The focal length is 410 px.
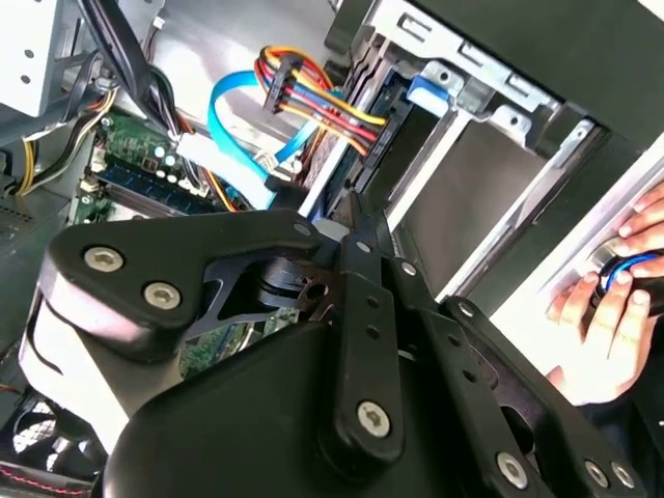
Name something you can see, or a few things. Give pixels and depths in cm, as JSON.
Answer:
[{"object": "coloured power plug", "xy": [278, 84], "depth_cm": 16.7}]

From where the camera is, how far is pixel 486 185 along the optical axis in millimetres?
246

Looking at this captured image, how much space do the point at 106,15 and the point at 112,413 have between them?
0.590 feet

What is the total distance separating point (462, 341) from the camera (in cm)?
9.4

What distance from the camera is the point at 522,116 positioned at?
16.7cm

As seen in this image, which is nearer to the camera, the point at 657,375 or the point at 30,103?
the point at 30,103

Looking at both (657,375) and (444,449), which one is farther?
(657,375)

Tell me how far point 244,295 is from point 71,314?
0.153ft

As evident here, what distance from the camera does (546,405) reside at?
0.092 m

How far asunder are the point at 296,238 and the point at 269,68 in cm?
9.6

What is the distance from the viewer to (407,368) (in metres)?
0.090

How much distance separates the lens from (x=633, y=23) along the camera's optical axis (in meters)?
0.139

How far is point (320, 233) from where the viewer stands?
121 mm

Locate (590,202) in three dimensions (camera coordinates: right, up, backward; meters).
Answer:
(0.109, 0.018, -0.171)

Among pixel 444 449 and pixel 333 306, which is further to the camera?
pixel 333 306

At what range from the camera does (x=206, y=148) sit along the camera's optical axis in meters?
0.131

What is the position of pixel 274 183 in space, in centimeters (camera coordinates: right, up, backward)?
(-1.8, 2.1, -13.4)

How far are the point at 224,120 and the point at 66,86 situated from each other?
109mm
